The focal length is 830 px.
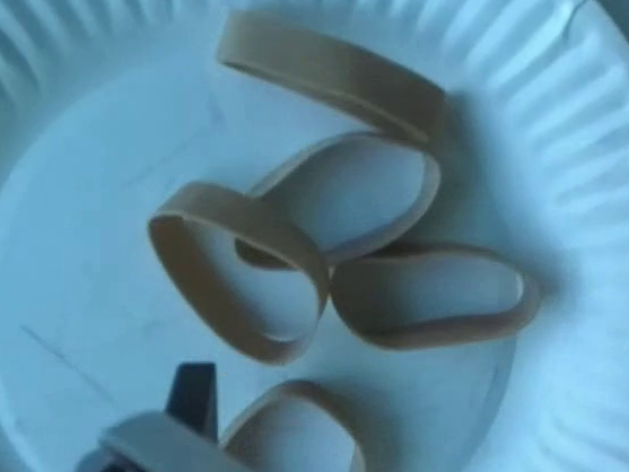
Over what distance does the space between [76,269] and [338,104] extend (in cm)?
7.9

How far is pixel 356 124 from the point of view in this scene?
209 millimetres

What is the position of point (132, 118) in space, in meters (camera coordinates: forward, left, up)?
(0.206, 0.045, 0.029)

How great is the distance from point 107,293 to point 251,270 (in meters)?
0.038

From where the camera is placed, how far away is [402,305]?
0.221 metres

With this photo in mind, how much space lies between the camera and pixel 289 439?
22.5cm

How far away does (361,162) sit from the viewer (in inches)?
8.37

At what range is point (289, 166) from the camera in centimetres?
20.6

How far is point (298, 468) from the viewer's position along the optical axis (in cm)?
22.7

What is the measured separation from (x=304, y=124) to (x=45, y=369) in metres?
0.094

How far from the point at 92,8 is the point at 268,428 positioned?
0.117 meters

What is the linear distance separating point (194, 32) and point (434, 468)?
5.24 inches

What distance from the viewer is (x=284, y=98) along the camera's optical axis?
208mm

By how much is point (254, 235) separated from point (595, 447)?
4.27 inches

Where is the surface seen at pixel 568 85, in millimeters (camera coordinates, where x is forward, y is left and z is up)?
(208, -62, 37)

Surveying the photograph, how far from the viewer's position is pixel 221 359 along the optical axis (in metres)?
0.219

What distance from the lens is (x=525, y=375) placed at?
0.745 feet

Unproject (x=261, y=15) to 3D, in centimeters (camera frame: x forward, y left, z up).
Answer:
(19.6, 1.3, 5.1)
